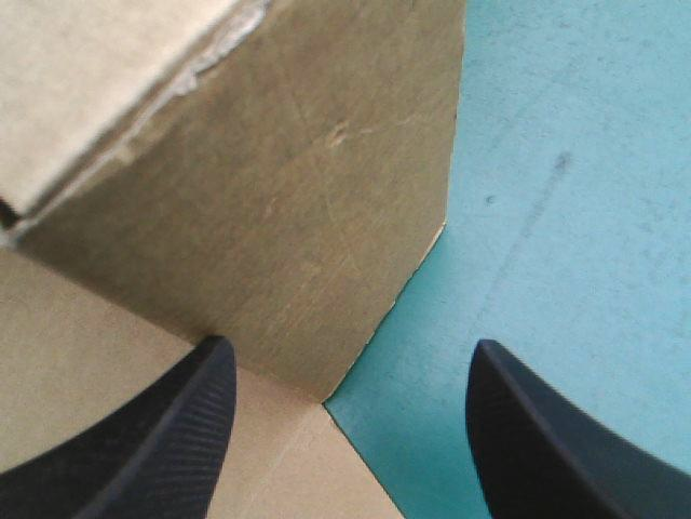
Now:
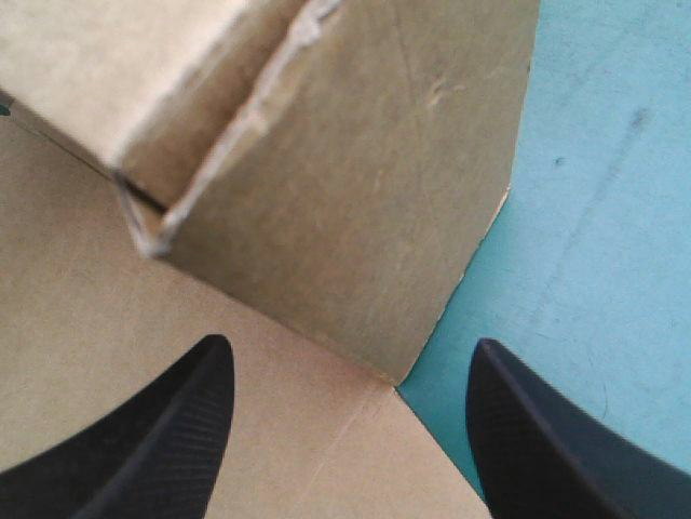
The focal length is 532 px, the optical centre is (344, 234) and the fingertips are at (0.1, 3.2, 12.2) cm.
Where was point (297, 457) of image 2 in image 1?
[231, 487]
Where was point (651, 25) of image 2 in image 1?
[575, 76]
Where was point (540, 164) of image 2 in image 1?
[472, 202]
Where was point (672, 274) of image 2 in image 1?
[590, 308]
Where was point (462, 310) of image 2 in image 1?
[396, 339]
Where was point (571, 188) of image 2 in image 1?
[501, 225]
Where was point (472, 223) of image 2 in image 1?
[399, 253]
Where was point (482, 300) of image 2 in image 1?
[416, 329]
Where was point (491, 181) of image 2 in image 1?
[419, 215]
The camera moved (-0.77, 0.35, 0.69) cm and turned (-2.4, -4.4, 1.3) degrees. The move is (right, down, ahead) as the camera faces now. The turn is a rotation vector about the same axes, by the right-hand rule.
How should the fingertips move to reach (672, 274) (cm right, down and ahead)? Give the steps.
Same point in image 1: (590, 308)
Lens distortion: small
Without the rotation = (590, 308) rotated by (2.4, 4.4, -1.3) degrees = (642, 282)
Parallax in x = 642 - 672 = -30 px
Pixels from centre = 642 - 344 = 298 px
Depth = (focal length * move right - pixels from centre * move ahead) / parallax = (532 * (-0.77) - 298 * 0.69) / (-30) = (-409.64 - 205.62) / (-30) = -615.26 / (-30) = 20.5 cm
Right of the camera = (x - centre x) * depth / focal length = (672 - 344) * 20.5 / 532 = 12.6 cm
Down from the camera = (y - centre y) * depth / focal length = (274 - 234) * 20.5 / 532 = 1.5 cm
Offset = (right, down, depth) - fingertips = (12.6, 1.5, 20.5) - (0.1, 3.2, 12.2) = (12.5, -1.7, 8.3) cm
Is that point where the fingertips would close? no
